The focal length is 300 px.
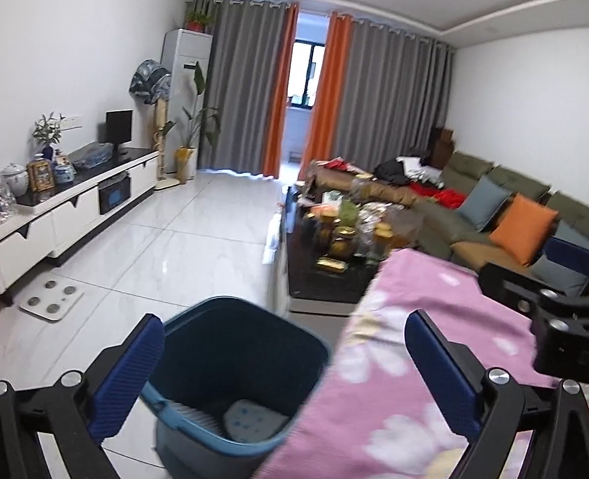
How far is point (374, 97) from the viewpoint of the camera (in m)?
3.476

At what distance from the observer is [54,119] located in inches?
54.75

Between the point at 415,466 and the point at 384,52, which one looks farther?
the point at 384,52

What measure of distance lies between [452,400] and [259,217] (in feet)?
8.397

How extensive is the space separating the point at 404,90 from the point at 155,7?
3.225 meters

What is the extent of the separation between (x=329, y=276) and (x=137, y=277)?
1076 mm

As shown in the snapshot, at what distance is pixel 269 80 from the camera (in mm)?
3379

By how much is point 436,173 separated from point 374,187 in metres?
1.063

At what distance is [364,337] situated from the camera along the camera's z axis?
0.955 feet

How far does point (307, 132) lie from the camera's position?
370.1cm

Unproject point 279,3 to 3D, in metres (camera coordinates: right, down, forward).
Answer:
(-0.159, -3.002, 2.945)

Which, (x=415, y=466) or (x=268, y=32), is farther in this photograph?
(x=268, y=32)

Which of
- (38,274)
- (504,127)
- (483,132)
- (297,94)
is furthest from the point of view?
(297,94)

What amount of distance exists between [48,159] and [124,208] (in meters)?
0.949

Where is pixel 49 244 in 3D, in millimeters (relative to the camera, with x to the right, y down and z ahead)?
(-1366, 41, 1259)

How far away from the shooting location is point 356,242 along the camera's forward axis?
118.6 centimetres

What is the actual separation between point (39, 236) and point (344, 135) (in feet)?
11.449

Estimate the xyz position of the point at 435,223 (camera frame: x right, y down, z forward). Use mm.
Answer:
(1022, -112, 2008)

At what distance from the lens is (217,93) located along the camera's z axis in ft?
11.226

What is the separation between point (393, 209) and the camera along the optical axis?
121.8 cm

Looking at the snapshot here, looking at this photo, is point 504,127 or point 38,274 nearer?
point 38,274

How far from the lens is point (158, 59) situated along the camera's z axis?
2.753 meters

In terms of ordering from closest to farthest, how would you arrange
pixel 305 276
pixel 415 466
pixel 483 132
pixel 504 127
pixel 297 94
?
pixel 415 466
pixel 305 276
pixel 504 127
pixel 483 132
pixel 297 94
